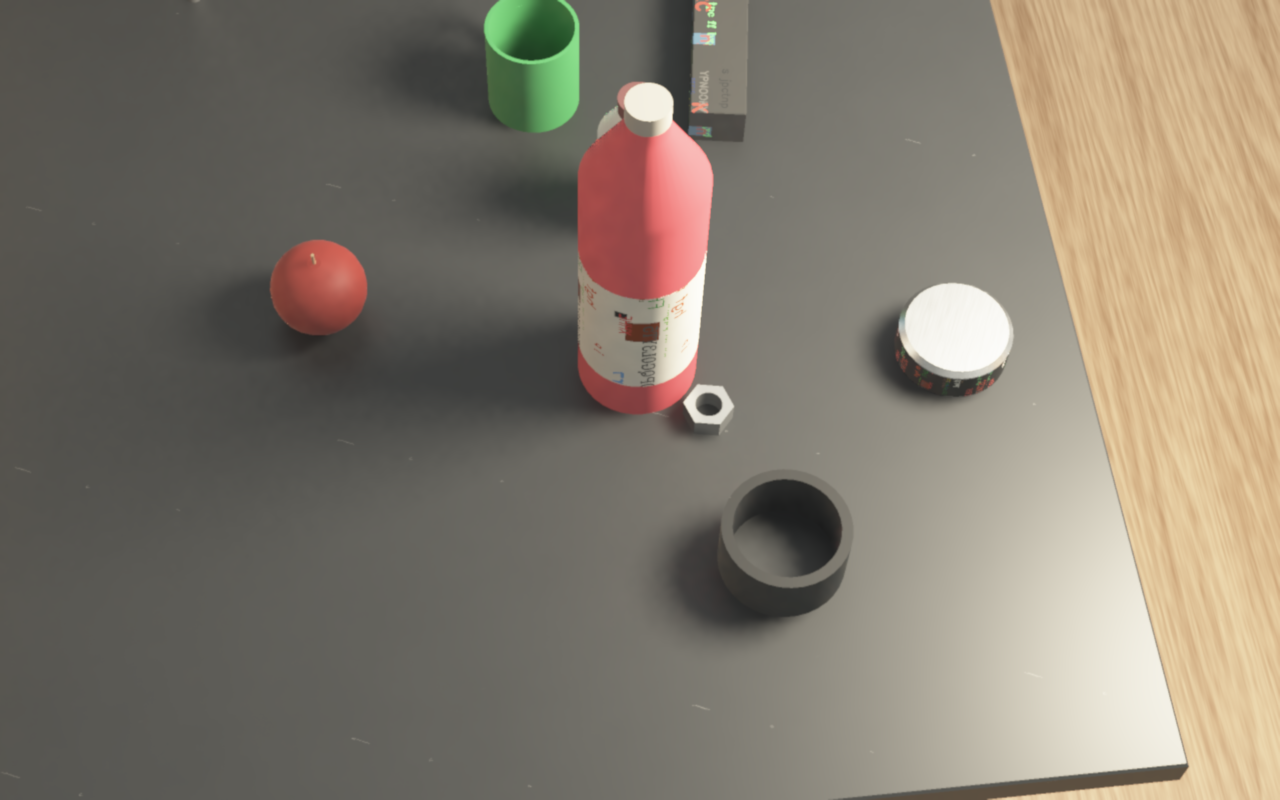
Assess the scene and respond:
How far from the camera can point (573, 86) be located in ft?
5.364

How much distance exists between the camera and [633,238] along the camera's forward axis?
1331mm

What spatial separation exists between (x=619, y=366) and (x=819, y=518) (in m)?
0.179

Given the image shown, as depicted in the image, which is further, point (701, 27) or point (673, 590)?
point (701, 27)

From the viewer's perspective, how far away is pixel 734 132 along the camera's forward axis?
1.643 metres

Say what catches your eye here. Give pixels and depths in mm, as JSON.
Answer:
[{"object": "can", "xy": [953, 339], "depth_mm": 1524}, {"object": "nut", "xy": [711, 398], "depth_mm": 1523}]

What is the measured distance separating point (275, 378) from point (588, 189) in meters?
0.333

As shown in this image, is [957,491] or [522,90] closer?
[957,491]

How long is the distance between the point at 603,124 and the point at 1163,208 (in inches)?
49.87

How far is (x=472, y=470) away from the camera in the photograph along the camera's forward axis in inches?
58.97

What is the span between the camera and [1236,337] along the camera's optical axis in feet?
8.200

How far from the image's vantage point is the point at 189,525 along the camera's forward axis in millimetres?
1470

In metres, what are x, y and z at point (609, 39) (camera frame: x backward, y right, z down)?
(-1.705, -0.025, -0.297)

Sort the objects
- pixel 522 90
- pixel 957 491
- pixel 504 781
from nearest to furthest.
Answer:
pixel 504 781 < pixel 957 491 < pixel 522 90

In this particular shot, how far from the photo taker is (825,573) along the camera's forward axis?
141.0 centimetres

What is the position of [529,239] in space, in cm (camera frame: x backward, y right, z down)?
(-160.2, -8.6, -12.4)

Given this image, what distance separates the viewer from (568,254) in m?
1.596

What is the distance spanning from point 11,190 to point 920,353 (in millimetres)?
715
